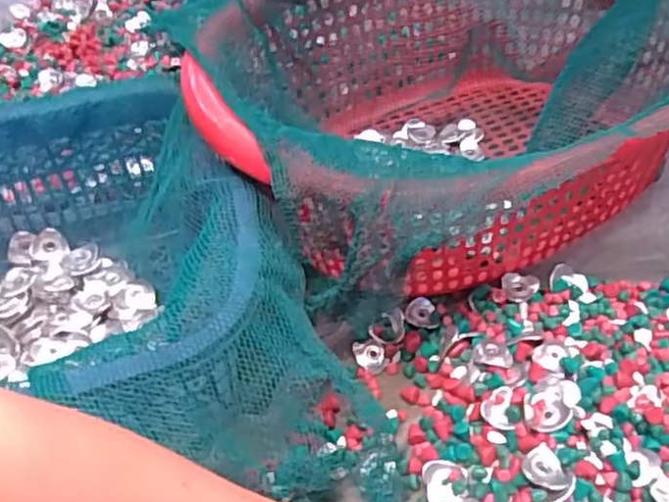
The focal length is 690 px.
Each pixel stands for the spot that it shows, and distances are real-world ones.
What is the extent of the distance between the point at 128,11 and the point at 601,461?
915mm

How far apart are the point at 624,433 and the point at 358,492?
21.8 centimetres

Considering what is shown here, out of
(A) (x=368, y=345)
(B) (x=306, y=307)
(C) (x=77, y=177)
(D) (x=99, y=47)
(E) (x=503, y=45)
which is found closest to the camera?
(B) (x=306, y=307)

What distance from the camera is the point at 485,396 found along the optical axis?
22.84 inches

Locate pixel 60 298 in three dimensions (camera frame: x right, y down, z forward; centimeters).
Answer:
(-26.3, 4.6, 70.9)

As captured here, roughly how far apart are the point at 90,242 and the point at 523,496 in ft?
1.696

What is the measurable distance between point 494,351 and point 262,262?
9.18 inches

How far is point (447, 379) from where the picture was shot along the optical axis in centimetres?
60.7

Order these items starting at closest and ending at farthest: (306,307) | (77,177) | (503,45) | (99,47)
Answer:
(306,307) → (77,177) → (503,45) → (99,47)

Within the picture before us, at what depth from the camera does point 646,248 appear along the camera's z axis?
63.3 cm

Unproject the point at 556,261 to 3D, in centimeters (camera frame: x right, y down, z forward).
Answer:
(22.3, 1.0, 66.4)

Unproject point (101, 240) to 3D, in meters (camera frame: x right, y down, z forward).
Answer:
(-0.245, -0.012, 0.772)

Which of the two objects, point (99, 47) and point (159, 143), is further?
point (99, 47)

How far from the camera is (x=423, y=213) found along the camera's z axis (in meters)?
0.501

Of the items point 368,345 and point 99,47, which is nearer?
point 368,345

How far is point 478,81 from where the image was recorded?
0.874 meters

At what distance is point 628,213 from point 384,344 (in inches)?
10.86

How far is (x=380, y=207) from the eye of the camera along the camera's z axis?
0.509m

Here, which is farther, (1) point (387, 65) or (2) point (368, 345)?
(1) point (387, 65)

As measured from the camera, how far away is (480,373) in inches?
23.62

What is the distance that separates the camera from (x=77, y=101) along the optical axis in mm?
691

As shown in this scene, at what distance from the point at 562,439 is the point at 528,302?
144 millimetres

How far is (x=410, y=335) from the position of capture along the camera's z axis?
0.639 meters
